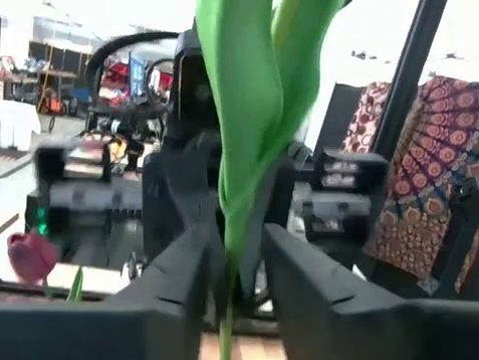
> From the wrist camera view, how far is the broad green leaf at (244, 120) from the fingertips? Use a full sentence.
Measured from the fingertips, the broad green leaf at (244, 120) is 4.5 cm away.
